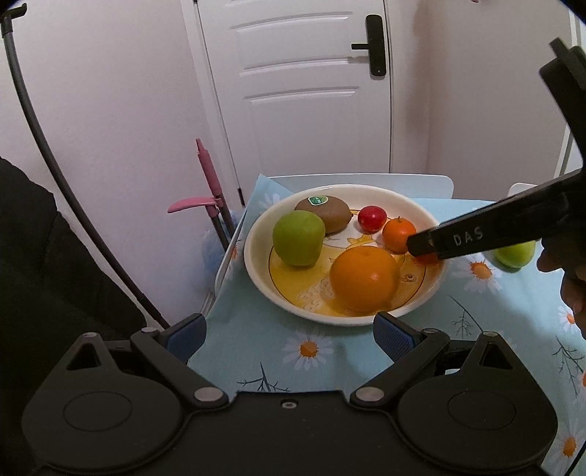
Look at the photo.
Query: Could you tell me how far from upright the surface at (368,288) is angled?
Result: 39°.
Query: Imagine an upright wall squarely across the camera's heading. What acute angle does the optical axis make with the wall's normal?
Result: 42°.
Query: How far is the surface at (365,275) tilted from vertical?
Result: 61°.
